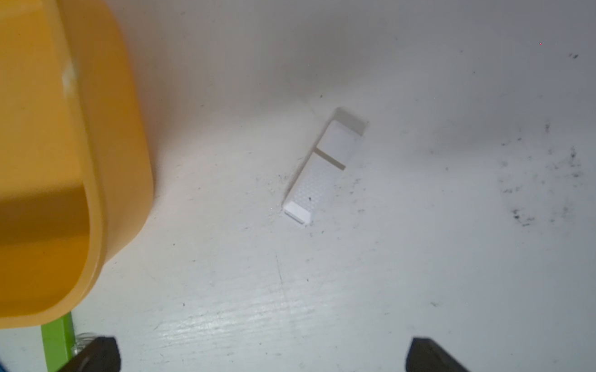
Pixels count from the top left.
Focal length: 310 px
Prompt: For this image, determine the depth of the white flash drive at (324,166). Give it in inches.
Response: 6.5 inches

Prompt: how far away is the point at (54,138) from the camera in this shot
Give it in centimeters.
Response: 16.4 centimeters

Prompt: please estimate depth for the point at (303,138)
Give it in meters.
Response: 0.164 meters

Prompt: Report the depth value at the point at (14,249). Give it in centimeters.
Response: 17.3 centimeters

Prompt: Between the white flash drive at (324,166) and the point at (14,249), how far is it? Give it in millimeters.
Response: 202 millimeters

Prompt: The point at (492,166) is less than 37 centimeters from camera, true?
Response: Yes

